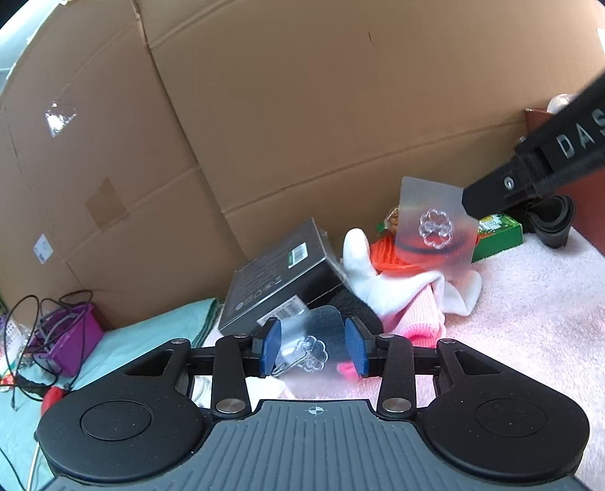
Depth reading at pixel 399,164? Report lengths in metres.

0.265 meters

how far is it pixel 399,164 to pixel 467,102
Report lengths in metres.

0.104 meters

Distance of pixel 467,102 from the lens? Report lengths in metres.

0.224 meters

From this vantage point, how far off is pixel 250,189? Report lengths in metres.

0.289 meters

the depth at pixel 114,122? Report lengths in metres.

0.253 meters

